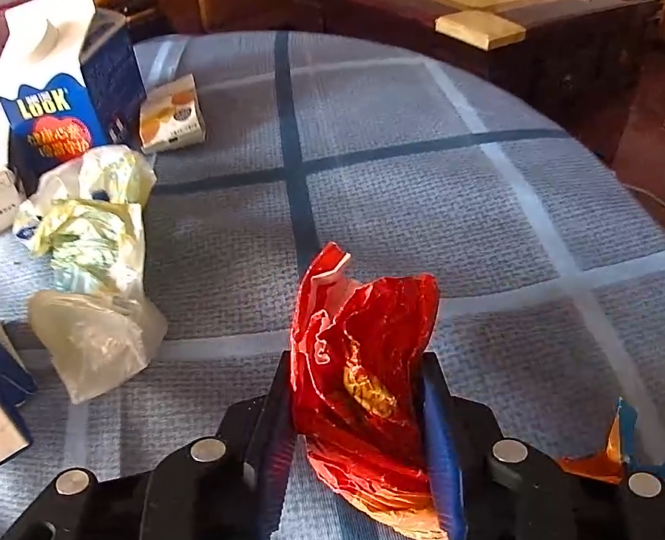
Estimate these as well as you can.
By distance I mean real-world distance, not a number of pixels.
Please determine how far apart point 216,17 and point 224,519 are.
1882 mm
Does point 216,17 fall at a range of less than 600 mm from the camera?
Nope
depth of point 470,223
196 mm
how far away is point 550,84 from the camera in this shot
1015 mm
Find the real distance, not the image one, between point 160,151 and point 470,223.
177 mm
